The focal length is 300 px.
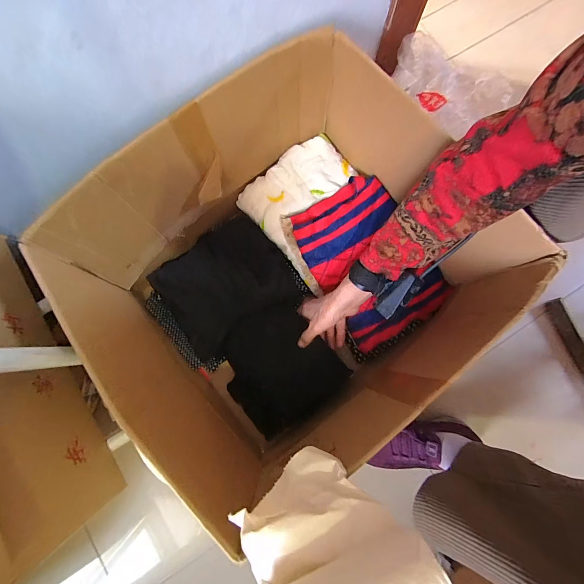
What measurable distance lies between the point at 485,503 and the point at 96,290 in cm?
56.1

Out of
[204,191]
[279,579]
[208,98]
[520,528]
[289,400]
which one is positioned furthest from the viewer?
[289,400]

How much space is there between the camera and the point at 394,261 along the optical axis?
0.38 m

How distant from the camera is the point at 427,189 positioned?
1.062 ft

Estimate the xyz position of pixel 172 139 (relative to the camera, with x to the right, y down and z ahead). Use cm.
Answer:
(-15.4, -19.6, 38.5)

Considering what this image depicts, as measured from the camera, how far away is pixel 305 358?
563 mm

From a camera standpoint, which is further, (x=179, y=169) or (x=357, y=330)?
(x=357, y=330)

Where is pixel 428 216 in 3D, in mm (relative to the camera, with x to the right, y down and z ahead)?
(152, -84, 334)

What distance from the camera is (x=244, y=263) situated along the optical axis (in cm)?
58.2

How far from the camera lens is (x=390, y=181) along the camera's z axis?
1.681 ft

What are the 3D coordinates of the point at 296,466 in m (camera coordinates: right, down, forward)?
(0.004, 0.170, 0.292)

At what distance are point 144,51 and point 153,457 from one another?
0.44 metres

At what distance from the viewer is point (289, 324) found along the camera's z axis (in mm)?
576

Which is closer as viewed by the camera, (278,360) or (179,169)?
(179,169)

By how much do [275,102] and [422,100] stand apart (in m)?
0.28

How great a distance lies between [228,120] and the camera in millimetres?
433

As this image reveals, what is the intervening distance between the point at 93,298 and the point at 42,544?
0.26 meters

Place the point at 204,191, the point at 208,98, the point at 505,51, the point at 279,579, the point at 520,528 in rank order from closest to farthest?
the point at 279,579, the point at 520,528, the point at 208,98, the point at 204,191, the point at 505,51

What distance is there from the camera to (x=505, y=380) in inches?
23.41

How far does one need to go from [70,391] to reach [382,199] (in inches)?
21.18

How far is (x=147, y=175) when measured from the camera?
406 mm

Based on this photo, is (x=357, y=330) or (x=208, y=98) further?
(x=357, y=330)

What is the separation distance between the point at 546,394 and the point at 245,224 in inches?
26.72
